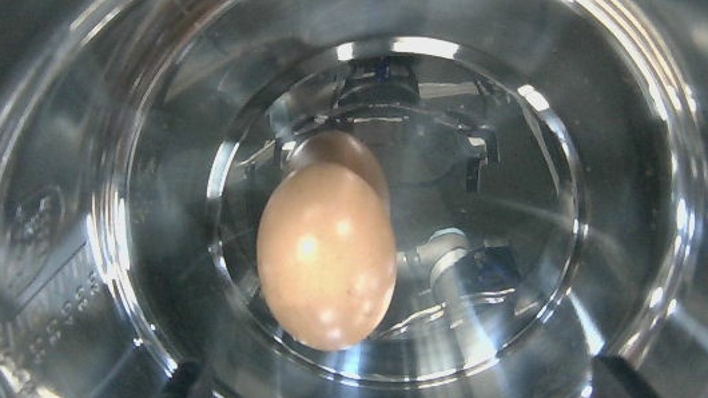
**i need the depth for the tan egg @ x=326, y=247
In m, please.**
0.180 metres.

**Measure the width of the tan egg @ x=326, y=247 from the image. In m, please.**
0.042 metres.

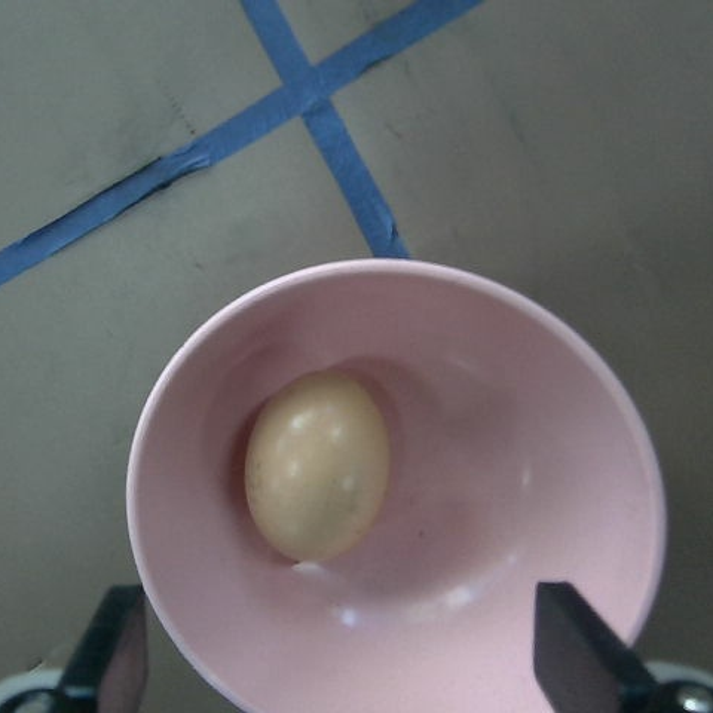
**i need the depth for the pink bowl
In m, please.**
0.203 metres.

**Measure the width of the egg from the image. In m, please.**
0.043 metres.

